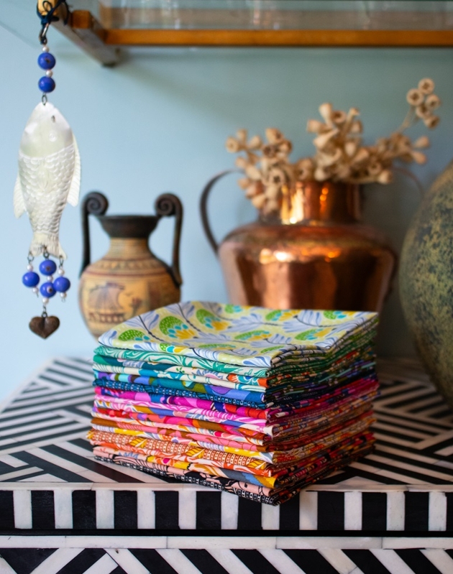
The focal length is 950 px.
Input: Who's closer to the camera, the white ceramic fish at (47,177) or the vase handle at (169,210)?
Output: The white ceramic fish.
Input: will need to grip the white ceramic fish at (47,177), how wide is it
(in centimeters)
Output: 6.1 cm.
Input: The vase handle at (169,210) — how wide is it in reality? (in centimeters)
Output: 3.0 cm.
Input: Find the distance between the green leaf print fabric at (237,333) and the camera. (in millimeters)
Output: 953 mm.
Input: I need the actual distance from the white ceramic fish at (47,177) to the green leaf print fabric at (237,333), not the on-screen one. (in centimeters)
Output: 24.5 cm.
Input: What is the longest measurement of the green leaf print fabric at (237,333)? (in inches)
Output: 10.6 in.
